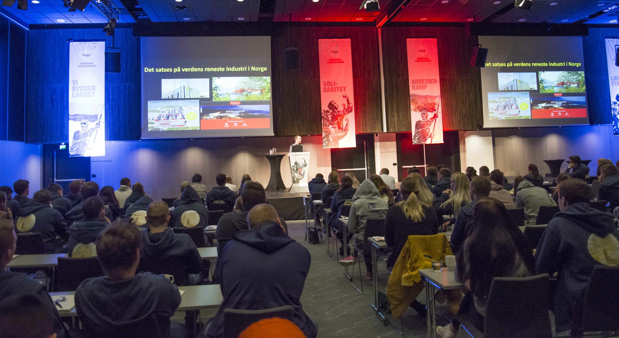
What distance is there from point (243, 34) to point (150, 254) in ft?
32.8

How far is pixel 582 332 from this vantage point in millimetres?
2209

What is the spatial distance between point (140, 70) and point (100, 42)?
4.65ft

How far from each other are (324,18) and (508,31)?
238 inches

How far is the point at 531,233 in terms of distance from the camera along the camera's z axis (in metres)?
3.50

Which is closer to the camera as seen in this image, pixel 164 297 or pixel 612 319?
pixel 164 297

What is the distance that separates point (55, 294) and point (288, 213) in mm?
6844

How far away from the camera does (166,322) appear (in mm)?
1721

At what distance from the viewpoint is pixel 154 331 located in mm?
1652

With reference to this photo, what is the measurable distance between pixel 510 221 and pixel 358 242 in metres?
2.61

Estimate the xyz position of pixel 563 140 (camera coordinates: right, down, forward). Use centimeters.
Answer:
(877, -97, 1326)

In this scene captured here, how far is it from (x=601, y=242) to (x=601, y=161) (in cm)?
597

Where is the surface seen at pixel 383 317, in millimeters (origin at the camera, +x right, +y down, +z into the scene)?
(671, 1357, 3502)

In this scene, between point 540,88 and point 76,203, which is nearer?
point 76,203

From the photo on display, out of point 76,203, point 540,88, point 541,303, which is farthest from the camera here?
point 540,88

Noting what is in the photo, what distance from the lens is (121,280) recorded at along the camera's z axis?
1645 mm

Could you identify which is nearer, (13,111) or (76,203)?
(76,203)

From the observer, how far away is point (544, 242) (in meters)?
2.32

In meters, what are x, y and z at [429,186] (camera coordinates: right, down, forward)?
(2.04, 0.29, 6.53)

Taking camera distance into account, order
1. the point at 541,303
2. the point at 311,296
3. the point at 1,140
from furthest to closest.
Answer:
the point at 1,140 → the point at 311,296 → the point at 541,303

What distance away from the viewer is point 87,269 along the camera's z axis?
2621 mm

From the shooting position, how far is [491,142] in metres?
12.4

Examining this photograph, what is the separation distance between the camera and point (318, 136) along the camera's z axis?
1245 cm
